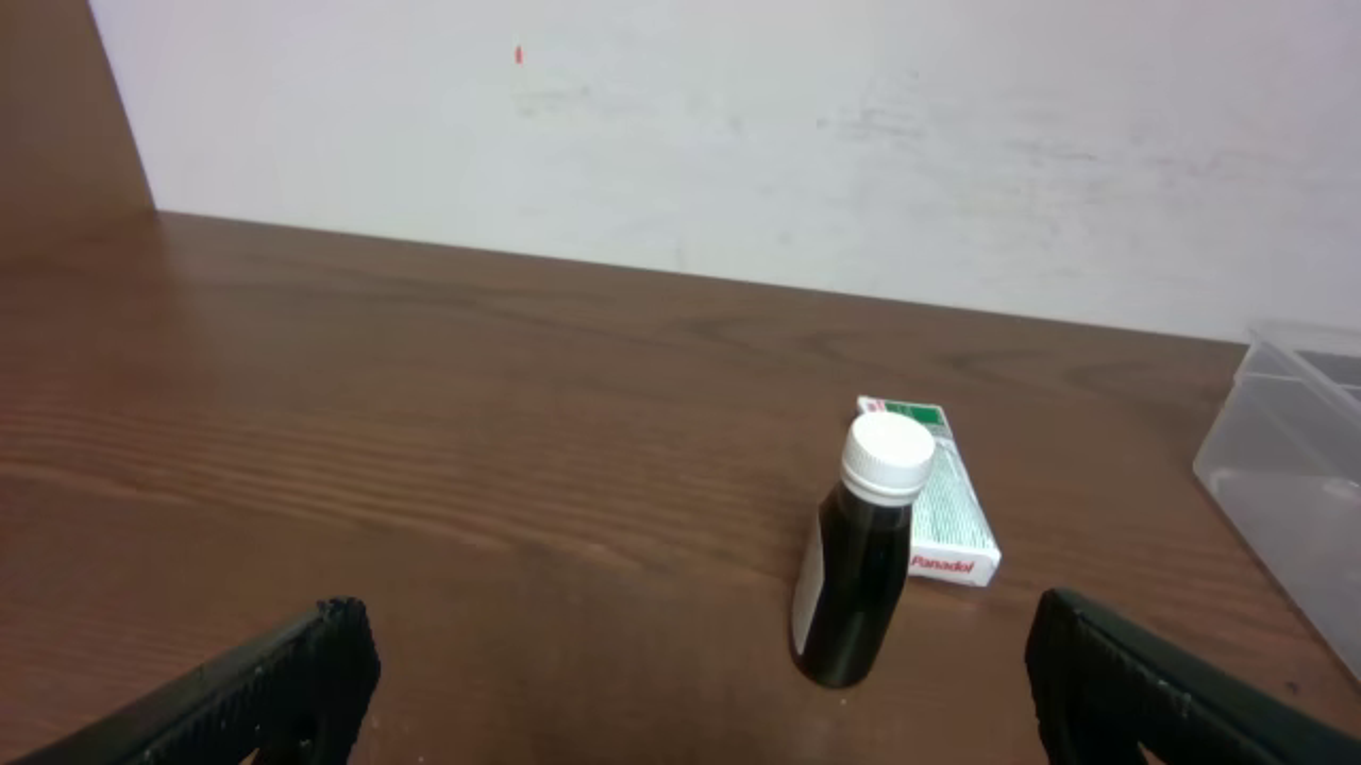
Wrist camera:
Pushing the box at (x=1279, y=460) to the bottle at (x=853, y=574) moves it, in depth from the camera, closer
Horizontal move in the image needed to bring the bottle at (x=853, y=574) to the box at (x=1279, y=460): right.
